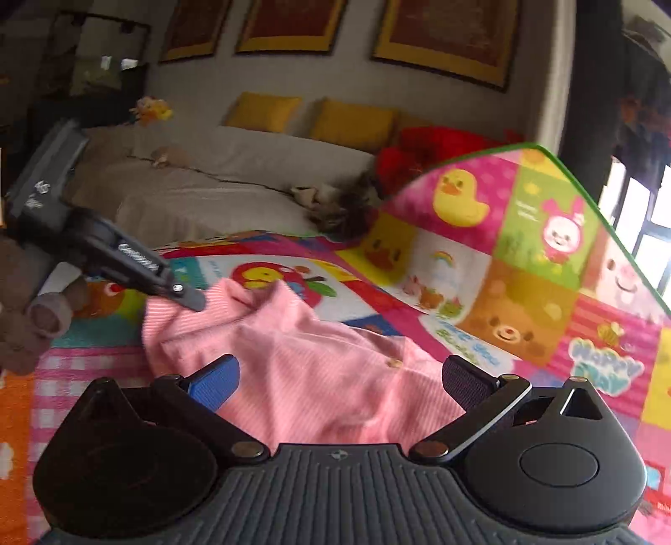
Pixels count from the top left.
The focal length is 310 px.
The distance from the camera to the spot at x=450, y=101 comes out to 1213 millimeters.
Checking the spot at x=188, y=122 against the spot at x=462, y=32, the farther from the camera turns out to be the spot at x=188, y=122.
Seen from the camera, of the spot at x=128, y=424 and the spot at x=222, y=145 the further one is the spot at x=222, y=145.
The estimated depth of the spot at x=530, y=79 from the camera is 1016 millimeters.
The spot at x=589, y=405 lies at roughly 65 millimeters from the camera.
